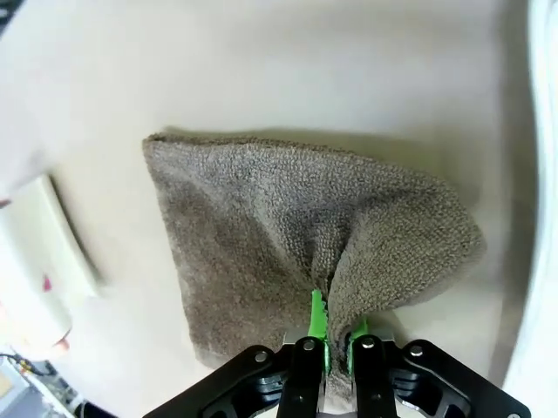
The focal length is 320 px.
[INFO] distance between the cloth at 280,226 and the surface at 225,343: 0.090 m
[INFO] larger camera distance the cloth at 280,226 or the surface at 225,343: the surface at 225,343
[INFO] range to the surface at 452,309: 0.137 m
